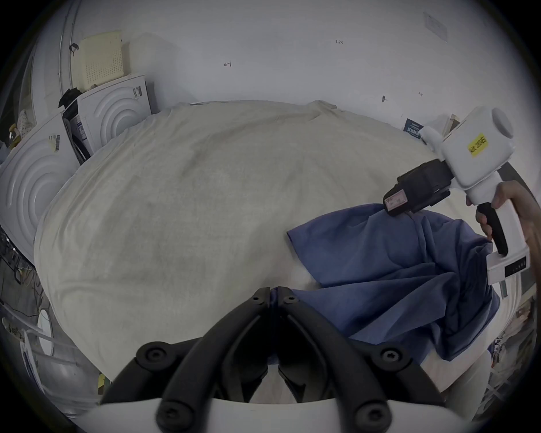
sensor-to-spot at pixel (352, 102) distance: 0.757 m
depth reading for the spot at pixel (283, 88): 0.777 m
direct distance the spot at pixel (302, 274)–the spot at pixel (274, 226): 0.070 m
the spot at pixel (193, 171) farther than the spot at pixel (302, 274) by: 0.103 m
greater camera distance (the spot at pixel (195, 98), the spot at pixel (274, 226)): the spot at pixel (195, 98)
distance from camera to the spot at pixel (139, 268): 0.155 m
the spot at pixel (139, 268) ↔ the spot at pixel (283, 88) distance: 1.061 m
